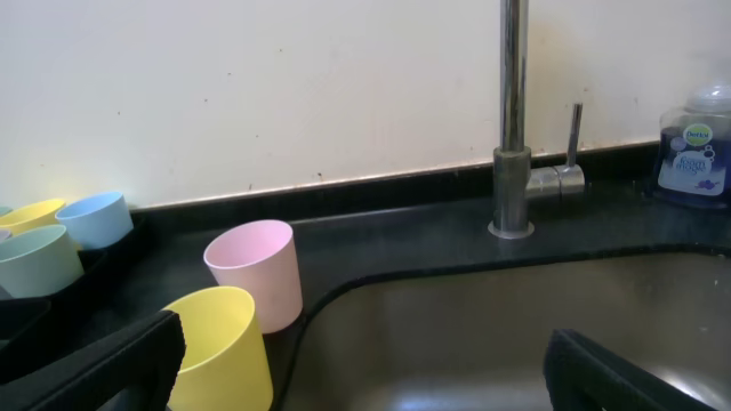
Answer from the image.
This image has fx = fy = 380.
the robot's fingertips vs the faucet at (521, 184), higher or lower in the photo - Lower.
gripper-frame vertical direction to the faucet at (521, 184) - Down.
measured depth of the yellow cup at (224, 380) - 22.0 centimeters.
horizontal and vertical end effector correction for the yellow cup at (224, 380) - Left: 8.4 centimeters, down: 11.7 centimeters.
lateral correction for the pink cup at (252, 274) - Left.
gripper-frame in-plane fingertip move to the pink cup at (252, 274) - Left: 9.3 centimeters, down: 11.3 centimeters.
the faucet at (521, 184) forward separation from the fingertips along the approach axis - 27.3 centimeters.
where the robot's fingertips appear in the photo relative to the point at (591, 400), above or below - Above.
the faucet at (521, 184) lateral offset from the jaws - Right: 15.2 centimeters.
